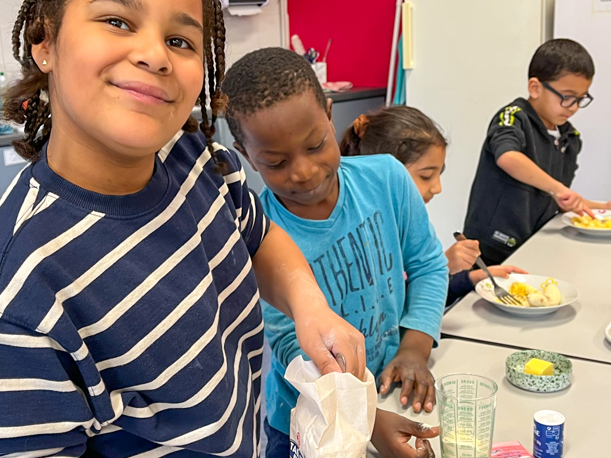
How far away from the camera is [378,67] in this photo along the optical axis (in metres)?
4.44

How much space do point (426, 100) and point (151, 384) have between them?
127 inches

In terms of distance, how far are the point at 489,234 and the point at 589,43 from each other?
151cm

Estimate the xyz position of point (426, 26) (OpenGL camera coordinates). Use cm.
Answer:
(59, 99, -367)

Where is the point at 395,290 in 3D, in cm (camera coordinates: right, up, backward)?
(16, -11, -135)

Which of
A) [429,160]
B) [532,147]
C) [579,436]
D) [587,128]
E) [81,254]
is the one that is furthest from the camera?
[587,128]

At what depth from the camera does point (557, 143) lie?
2420 millimetres

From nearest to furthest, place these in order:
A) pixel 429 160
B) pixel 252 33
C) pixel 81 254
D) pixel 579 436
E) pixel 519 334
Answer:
pixel 81 254, pixel 579 436, pixel 519 334, pixel 429 160, pixel 252 33

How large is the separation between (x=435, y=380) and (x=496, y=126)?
4.26 ft

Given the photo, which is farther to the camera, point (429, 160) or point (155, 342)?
point (429, 160)

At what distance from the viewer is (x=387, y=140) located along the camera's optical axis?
178 cm

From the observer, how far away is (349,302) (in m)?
1.28

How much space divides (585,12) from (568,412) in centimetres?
268

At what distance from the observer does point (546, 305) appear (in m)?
1.42

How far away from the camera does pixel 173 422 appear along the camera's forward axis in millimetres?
742

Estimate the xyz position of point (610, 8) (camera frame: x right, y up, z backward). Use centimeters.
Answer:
(131, 95, -325)

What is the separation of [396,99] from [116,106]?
11.5 ft

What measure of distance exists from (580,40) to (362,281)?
2.51 metres

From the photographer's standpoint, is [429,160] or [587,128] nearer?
[429,160]

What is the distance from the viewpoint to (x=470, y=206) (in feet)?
7.72

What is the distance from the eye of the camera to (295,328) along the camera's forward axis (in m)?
0.90

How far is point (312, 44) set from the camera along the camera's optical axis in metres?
4.70

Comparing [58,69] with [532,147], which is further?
[532,147]
